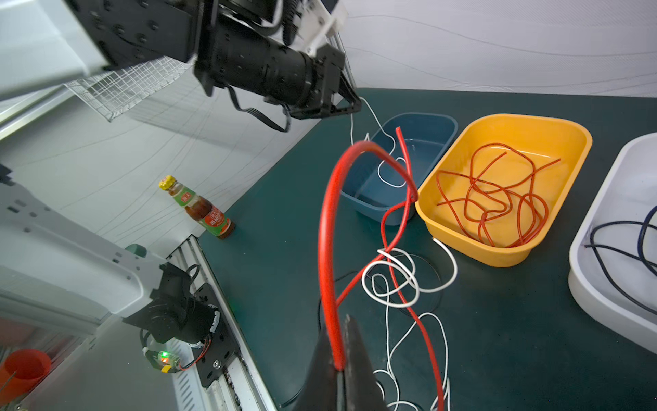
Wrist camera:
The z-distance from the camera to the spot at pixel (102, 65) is 18.7 cm.
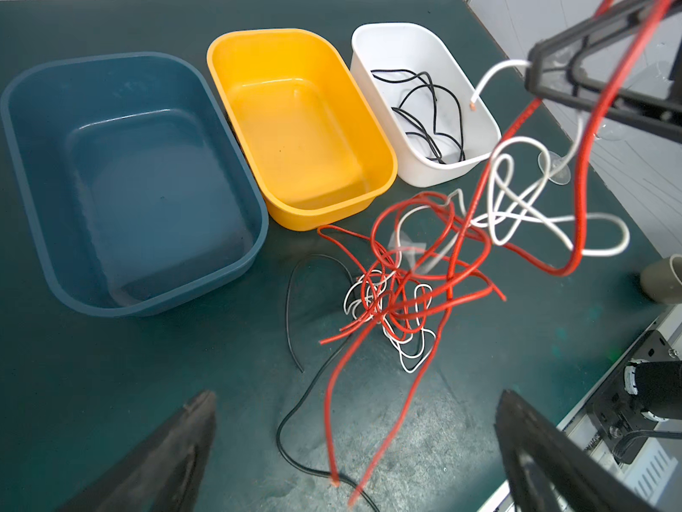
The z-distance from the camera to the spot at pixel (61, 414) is 24.5 cm.
